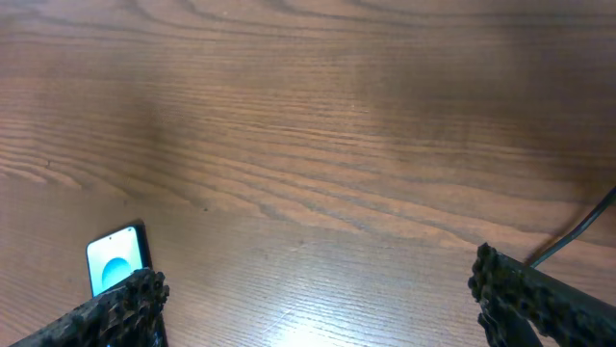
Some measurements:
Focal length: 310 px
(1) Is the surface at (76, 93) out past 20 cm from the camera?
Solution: yes
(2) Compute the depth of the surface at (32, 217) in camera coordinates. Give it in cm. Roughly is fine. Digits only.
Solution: 39
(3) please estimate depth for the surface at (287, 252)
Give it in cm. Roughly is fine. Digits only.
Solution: 30
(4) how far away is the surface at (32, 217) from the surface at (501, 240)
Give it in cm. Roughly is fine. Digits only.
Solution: 52
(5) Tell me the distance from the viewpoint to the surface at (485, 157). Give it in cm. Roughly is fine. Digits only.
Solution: 26
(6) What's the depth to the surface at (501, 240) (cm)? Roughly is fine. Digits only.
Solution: 25
